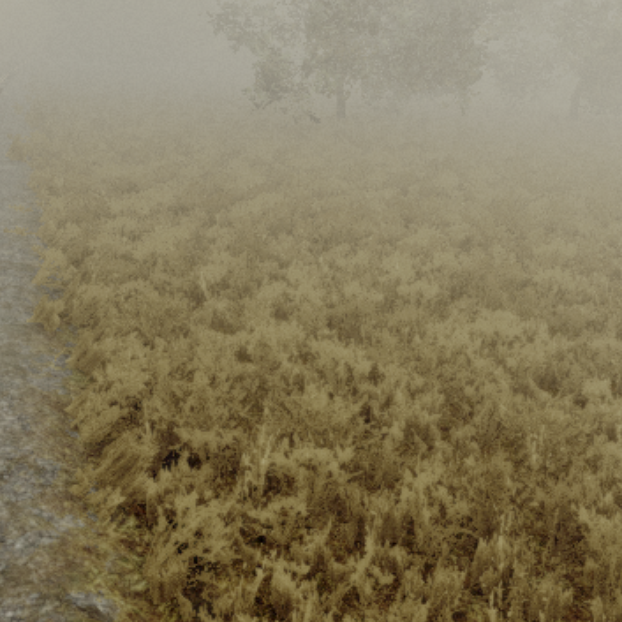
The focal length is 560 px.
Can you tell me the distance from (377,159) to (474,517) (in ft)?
46.1

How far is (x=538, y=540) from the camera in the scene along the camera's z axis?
165 inches

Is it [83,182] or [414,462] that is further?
[83,182]

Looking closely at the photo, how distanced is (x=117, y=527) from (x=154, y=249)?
5340mm

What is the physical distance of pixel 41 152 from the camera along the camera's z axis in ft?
52.5

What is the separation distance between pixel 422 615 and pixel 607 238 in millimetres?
9280

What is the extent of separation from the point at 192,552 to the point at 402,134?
20.3 metres

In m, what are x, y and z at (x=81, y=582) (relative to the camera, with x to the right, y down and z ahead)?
(-1.33, 1.58, 3.45)

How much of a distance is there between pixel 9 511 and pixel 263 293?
14.4ft

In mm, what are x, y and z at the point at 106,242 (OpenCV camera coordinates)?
(-3072, -1056, 8652)

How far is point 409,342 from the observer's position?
6.86 metres

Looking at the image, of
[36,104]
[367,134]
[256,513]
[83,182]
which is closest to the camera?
[256,513]

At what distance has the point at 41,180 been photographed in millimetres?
12182

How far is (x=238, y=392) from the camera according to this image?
5293mm

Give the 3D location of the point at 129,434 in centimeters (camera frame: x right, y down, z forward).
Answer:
(-135, 91, 433)

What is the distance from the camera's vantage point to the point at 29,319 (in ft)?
20.5

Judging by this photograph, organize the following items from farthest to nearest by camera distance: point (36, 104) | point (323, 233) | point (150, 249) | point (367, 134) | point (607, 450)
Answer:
point (36, 104)
point (367, 134)
point (323, 233)
point (150, 249)
point (607, 450)

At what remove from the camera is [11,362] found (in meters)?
5.40

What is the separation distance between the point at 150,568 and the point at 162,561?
0.21 metres

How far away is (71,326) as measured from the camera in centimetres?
669

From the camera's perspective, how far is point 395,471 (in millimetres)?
4586

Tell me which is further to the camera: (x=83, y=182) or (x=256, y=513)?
(x=83, y=182)
